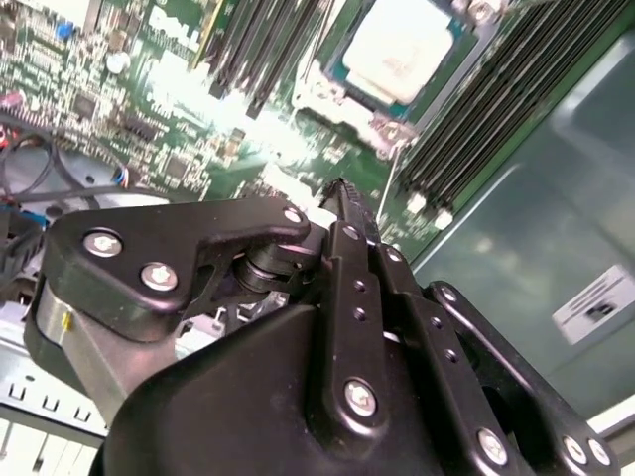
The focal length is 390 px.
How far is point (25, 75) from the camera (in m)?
0.213
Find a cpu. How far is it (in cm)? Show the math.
Pixel: (402, 51)
Edges: (361, 23), (435, 71)
Apparent span = sqrt((435 - 361)**2 + (71 - 23)**2) = 88 px
True span ~ 4.4 cm
Distance = focal length * true span / apparent span = 390 * 4.4 / 88 = 19.5 cm
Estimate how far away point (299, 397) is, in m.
0.069
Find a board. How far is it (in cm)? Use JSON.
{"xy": [263, 149], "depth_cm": 23.2}
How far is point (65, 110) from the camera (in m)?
0.222
